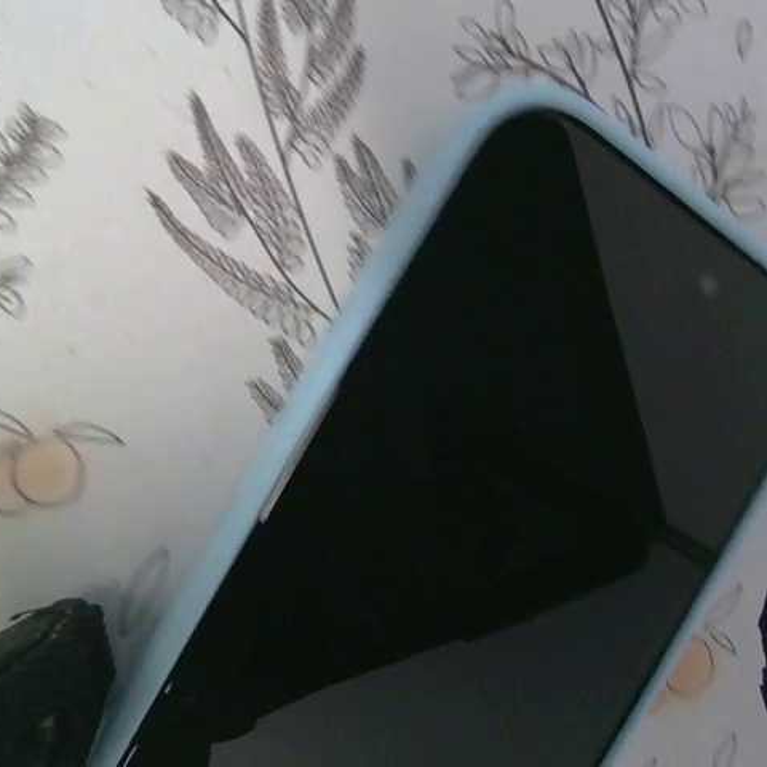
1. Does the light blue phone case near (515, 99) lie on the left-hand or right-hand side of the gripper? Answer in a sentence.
For the light blue phone case, it's right.
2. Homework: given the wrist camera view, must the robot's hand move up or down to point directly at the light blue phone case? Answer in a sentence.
It has to go up to point at the light blue phone case.
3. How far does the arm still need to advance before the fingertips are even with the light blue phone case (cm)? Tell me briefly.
Approx. 3.8 cm.
